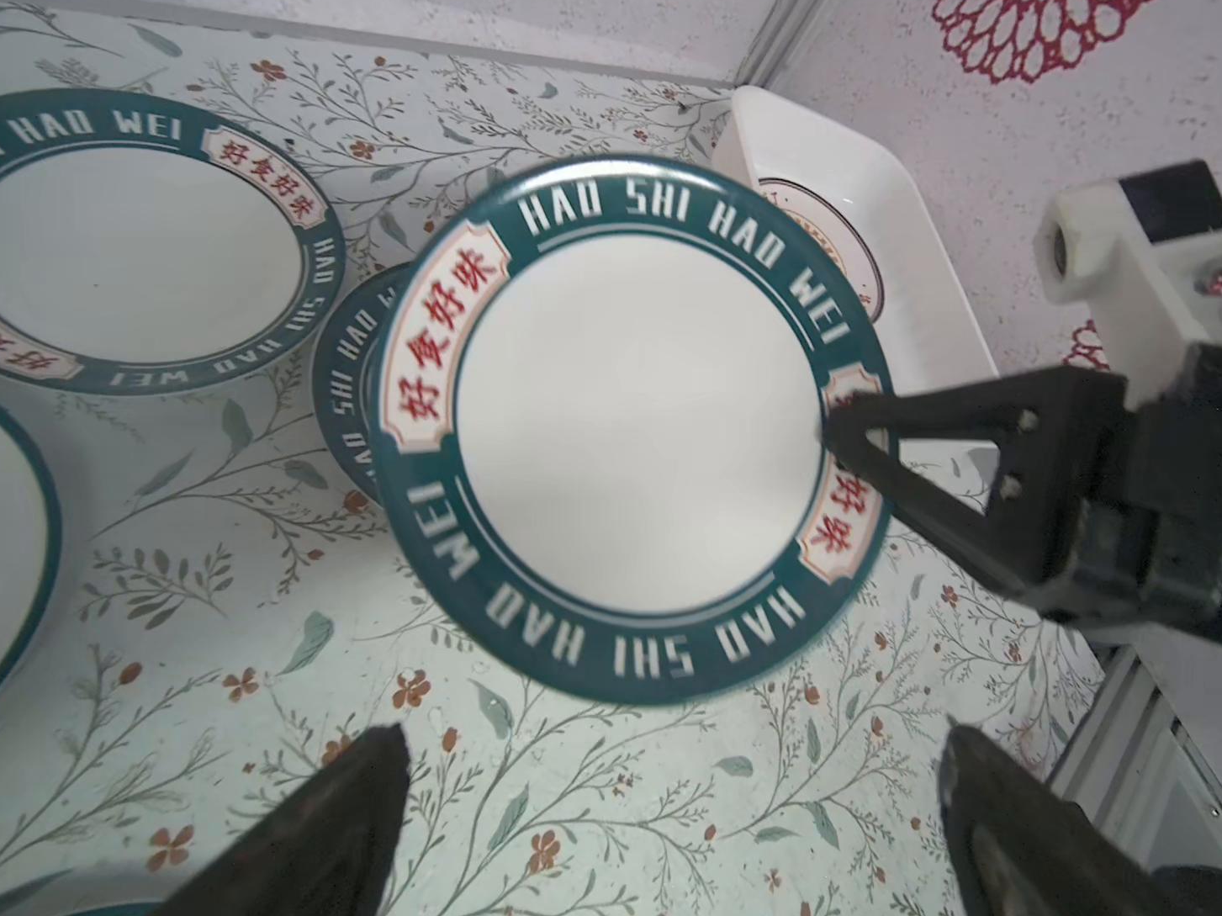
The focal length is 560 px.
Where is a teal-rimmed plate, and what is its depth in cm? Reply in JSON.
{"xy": [632, 336], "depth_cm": 20.2}
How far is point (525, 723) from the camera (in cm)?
28.9
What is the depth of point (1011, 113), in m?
0.544
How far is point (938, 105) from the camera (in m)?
0.590
